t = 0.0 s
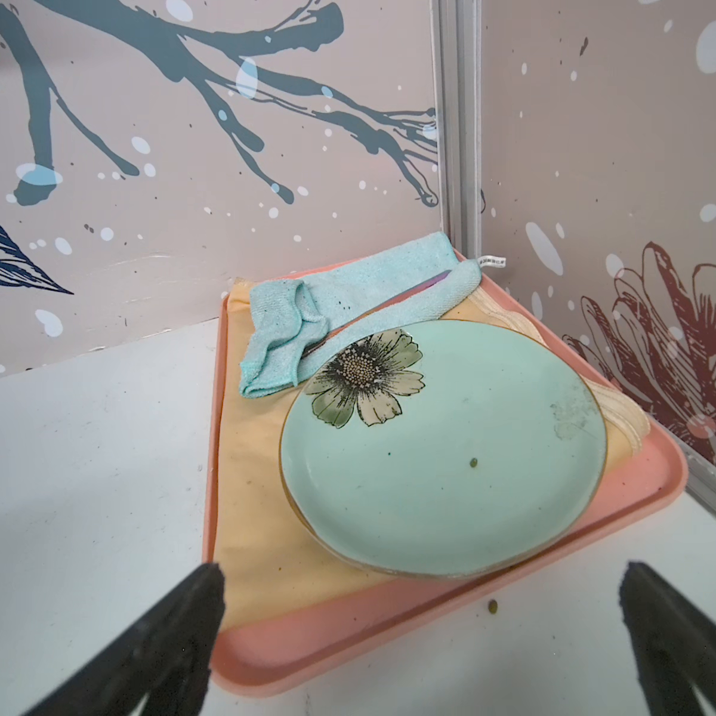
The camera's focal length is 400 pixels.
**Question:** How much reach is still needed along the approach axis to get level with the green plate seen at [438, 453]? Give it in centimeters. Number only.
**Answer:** 13.3

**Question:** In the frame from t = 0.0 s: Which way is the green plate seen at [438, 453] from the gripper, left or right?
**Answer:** right

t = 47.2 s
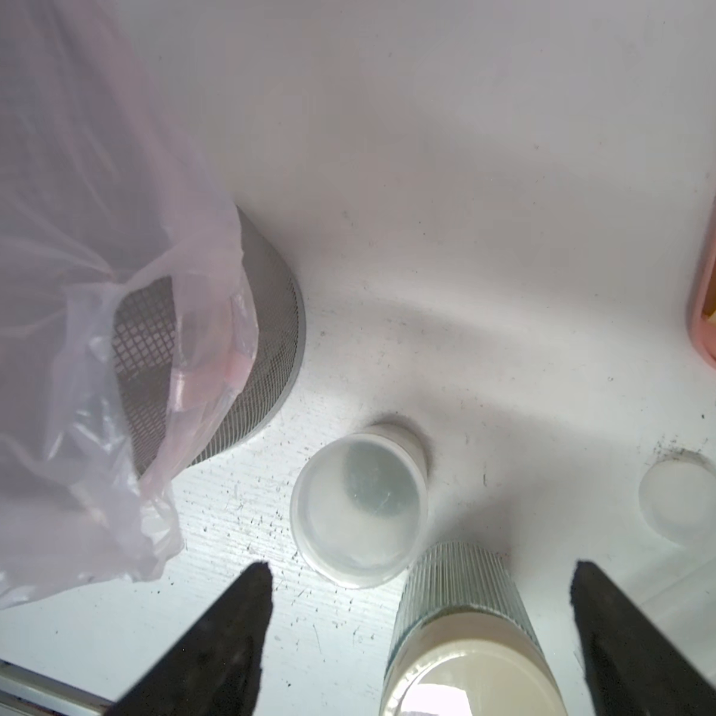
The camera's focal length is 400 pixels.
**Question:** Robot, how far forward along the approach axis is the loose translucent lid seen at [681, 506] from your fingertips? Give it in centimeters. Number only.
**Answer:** 16.2

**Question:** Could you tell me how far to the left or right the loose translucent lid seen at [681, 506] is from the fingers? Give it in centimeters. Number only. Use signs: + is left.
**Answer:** -19.6

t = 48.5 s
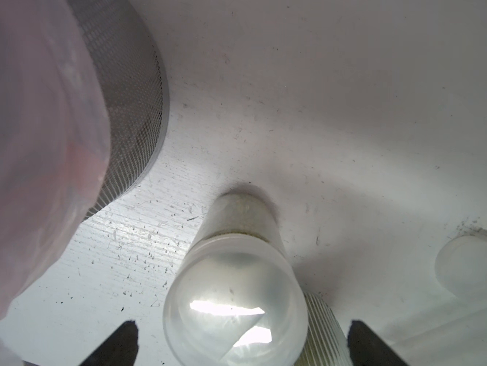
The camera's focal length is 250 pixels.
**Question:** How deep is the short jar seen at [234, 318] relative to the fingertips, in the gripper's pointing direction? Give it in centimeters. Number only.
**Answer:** 1.0

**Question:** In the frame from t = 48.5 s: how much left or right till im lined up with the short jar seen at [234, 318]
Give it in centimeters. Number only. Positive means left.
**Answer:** 0.3

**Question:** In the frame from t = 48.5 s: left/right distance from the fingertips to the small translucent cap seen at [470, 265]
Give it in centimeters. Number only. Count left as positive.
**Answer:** -22.0

